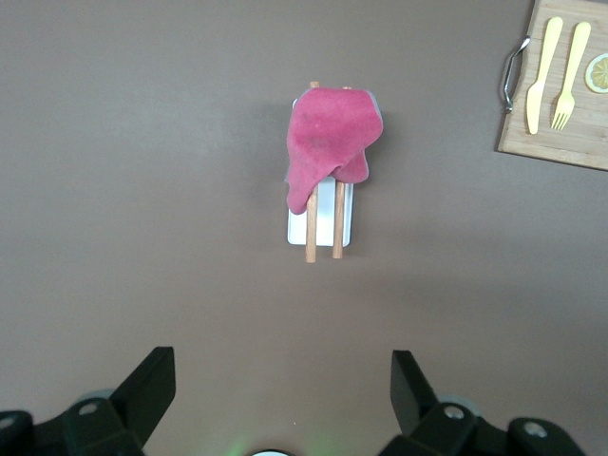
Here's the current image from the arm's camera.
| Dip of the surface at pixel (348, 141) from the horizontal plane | 39 degrees |
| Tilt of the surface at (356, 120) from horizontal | 9 degrees |
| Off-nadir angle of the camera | 9 degrees |
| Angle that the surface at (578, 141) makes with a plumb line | 86 degrees |
